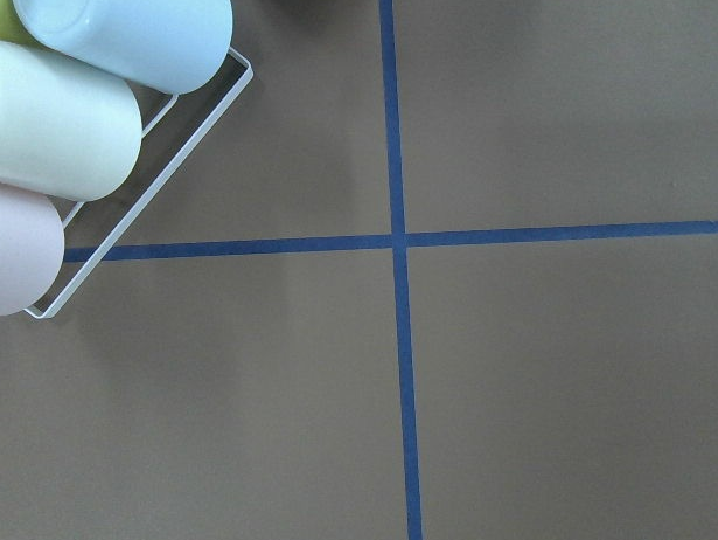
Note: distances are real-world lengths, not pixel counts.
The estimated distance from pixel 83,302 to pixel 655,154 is 16.8 in.
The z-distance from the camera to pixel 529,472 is 15.2 in.
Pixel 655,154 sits 15.9 in from the camera.
